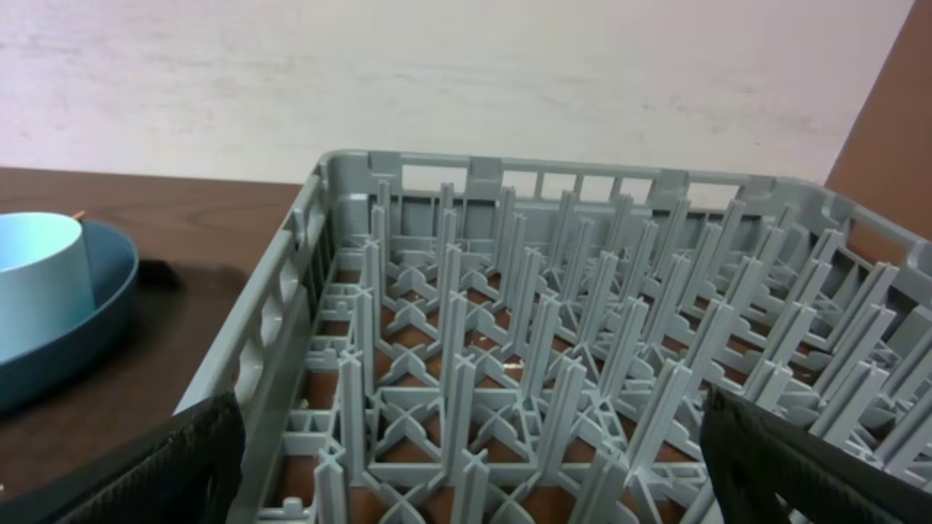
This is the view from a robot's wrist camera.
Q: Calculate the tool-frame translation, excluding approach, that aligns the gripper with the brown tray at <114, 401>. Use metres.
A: 0.215 m to the left; 0.128 m down
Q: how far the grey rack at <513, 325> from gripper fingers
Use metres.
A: About 0.257 m
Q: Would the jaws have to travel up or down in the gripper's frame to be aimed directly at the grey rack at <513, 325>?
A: Down
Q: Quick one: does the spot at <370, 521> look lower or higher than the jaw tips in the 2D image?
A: Lower
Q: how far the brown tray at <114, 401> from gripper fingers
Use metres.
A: About 0.293 m
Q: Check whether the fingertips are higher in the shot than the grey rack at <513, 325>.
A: No
